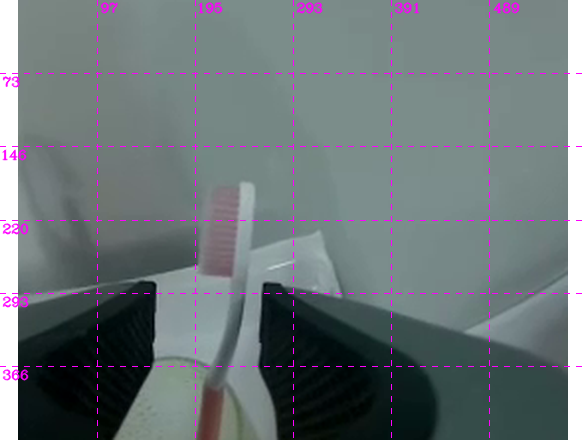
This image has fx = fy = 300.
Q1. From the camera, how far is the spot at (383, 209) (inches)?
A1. approximately 15.5in

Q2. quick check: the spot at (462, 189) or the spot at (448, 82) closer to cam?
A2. the spot at (448, 82)

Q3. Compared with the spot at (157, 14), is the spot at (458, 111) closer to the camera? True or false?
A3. false

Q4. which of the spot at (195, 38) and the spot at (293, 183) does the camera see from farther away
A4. the spot at (293, 183)

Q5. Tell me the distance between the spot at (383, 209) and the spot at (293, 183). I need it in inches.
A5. approximately 4.7in

